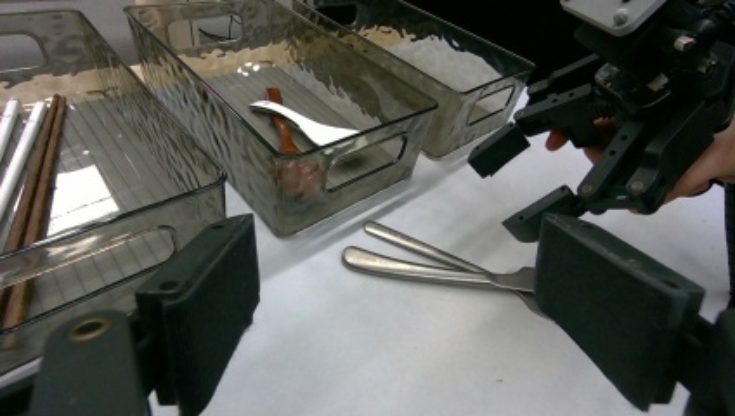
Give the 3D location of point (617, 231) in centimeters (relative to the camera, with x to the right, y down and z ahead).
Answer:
(24.1, 2.2, 35.9)

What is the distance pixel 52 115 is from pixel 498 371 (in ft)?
1.330

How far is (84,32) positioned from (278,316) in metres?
0.302

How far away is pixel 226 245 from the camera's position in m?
0.082

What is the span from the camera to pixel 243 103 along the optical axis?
394 millimetres

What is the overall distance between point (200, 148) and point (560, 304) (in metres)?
0.204

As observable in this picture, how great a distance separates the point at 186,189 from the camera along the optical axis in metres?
0.272

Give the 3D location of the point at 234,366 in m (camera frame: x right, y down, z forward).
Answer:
(-0.074, 0.088, 0.209)

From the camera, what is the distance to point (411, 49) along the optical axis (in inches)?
20.86

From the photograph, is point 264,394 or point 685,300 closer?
point 685,300

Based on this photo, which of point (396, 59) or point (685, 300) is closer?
point (685, 300)

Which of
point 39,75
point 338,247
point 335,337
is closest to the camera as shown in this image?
point 335,337

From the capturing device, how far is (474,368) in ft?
0.771

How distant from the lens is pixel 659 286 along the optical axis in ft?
0.205

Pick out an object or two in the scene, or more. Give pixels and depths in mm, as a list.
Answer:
- forks [401,267]: 275 mm

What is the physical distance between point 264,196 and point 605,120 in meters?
0.241

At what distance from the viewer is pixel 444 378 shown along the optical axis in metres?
0.227

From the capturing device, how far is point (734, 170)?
8.29 inches
